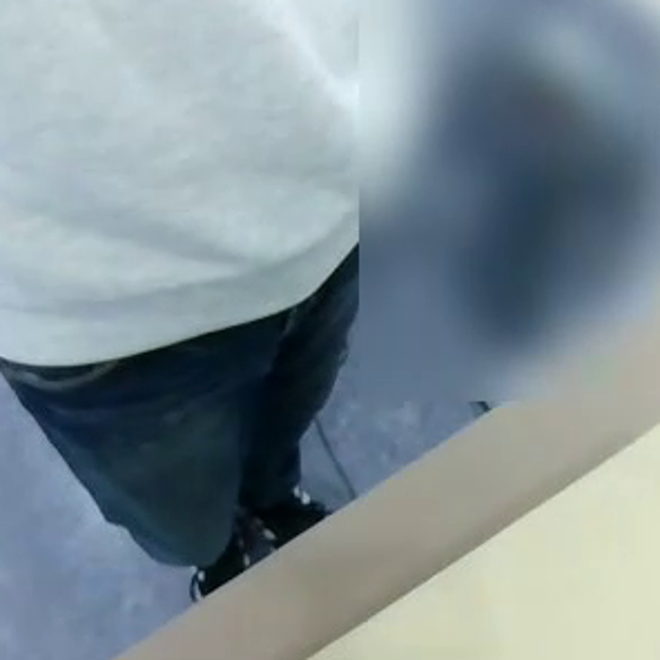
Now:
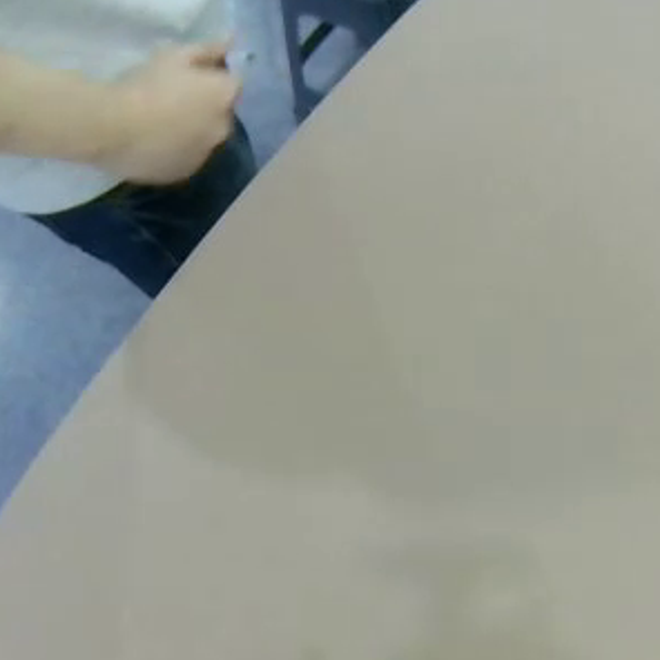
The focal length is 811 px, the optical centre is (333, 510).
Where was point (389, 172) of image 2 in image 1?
hidden
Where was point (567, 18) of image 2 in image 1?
out of view
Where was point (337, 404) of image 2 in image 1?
out of view
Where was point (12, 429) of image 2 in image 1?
out of view
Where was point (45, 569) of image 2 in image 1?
out of view
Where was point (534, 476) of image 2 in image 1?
out of view
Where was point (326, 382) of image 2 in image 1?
out of view
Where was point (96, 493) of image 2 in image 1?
out of view
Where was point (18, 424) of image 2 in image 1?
out of view
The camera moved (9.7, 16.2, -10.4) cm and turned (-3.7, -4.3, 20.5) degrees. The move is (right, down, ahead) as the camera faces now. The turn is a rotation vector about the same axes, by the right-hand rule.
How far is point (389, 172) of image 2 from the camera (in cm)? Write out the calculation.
Match in image 1: hidden, so can't triangulate
Estimated depth ≈ 48.6 cm
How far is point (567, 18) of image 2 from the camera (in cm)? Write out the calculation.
Match in image 1: out of view, so can't triangulate
Estimated depth ≈ 49.0 cm
